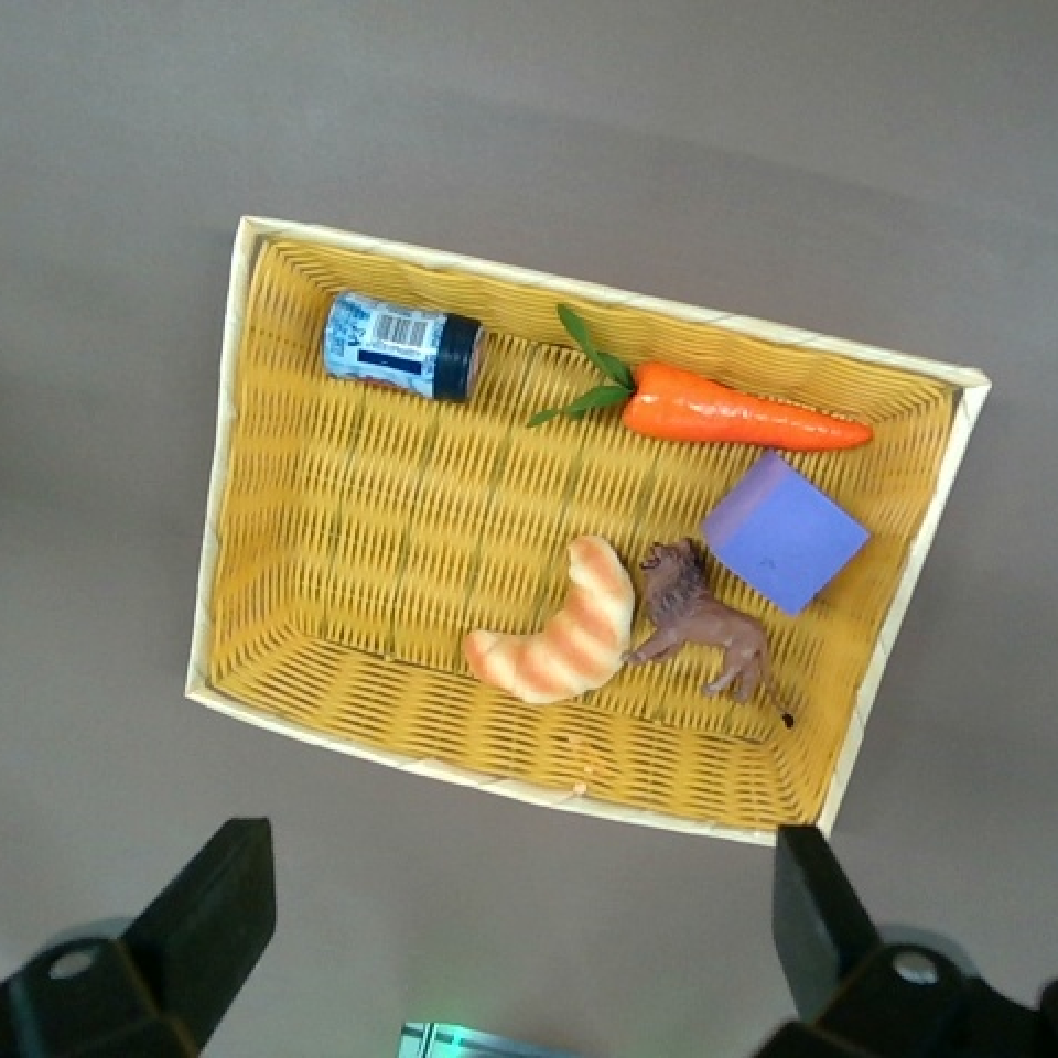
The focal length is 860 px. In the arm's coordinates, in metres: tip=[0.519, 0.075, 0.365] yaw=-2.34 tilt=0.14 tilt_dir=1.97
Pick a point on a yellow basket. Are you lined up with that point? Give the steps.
Yellow basket: at (386, 523)
Going straight down, the gripper lands at: (596, 489)
Gap right in the picture: about -0.129 m
Gap up in the picture: about -0.022 m
Picture right, in the arm's axes = (cos(yaw), sin(yaw)) = (cos(-2.34), sin(-2.34)) = (-0.696, -0.718)
Picture up, in the arm's axes = (-sin(yaw), cos(yaw)) = (0.718, -0.696)
Move = gap right * picture right + gap up * picture up = -0.129 * (-0.696, -0.718) + (-0.022) * (0.718, -0.696) = (0.074, 0.108) m
Goal = tip + move = (0.519, 0.075) + (0.074, 0.108) = (0.593, 0.183) m
Distance to move = sqrt(0.074^2 + 0.108^2) = 0.131 m
Lined up (within 0.02 m)? 0.131 >= 0.02, so no
